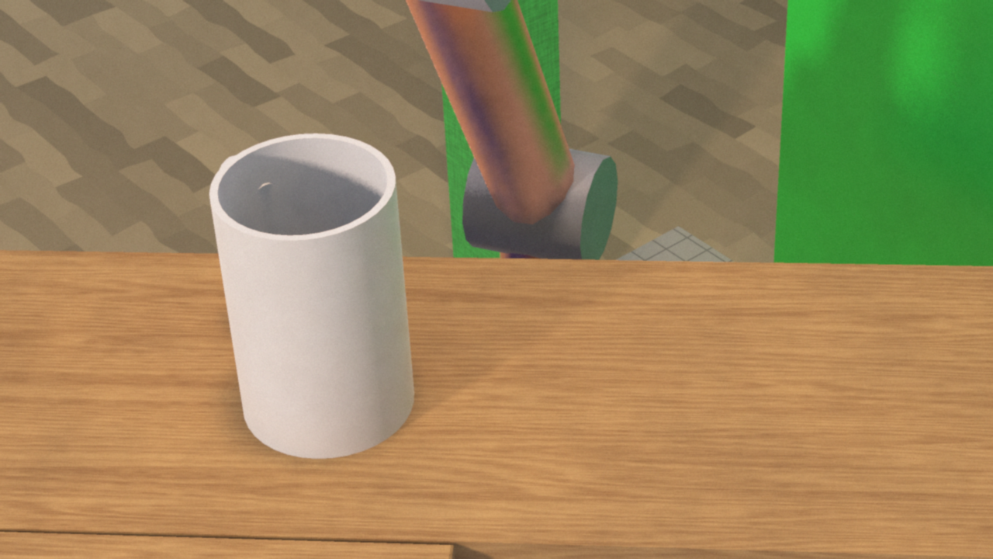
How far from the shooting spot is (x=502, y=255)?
105.7cm

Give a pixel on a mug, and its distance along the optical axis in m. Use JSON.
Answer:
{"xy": [315, 293], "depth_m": 0.739}

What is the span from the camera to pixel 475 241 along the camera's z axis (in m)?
1.043

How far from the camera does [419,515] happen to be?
0.761 meters

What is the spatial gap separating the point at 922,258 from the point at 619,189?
146.5 cm

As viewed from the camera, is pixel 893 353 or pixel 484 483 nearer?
pixel 484 483

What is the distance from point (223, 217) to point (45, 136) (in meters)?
2.227

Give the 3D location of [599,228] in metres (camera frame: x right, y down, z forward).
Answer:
(0.054, -0.027, 1.041)

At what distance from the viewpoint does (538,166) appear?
38.34 inches

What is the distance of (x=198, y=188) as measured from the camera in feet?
9.074

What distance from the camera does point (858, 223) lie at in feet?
4.262

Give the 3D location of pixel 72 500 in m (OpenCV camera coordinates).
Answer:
(-0.165, 0.086, 0.776)

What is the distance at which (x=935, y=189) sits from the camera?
122.7 cm

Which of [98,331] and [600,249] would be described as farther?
[600,249]

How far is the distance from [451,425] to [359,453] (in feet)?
0.128

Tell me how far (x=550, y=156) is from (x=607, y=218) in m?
0.088

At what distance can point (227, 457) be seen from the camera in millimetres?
792
